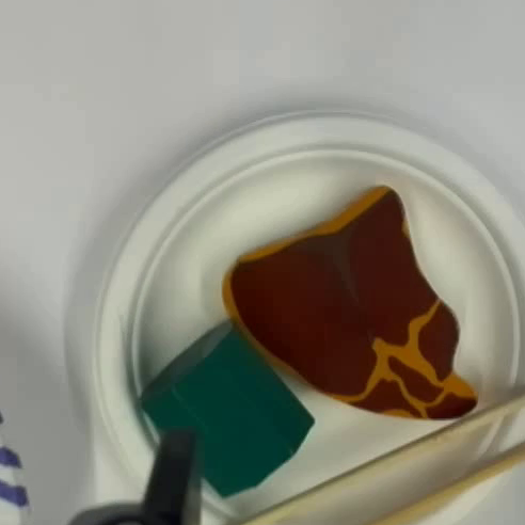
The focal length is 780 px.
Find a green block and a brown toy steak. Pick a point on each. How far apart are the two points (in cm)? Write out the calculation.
Green block: at (220, 396), depth ≈ 24.6 cm
Brown toy steak: at (329, 298), depth ≈ 25.5 cm
Gap in the image plane ≈ 4.7 cm
Depth gap = 25.5 − 24.6 = 0.9 cm
Distance = √(gap in the image plane² + depth gap²) = √(4.7² + 0.9²) = 4.8 cm
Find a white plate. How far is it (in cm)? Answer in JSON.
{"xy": [282, 175], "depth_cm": 26.1}
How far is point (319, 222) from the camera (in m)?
0.27
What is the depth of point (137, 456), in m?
0.26
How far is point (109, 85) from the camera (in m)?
0.25
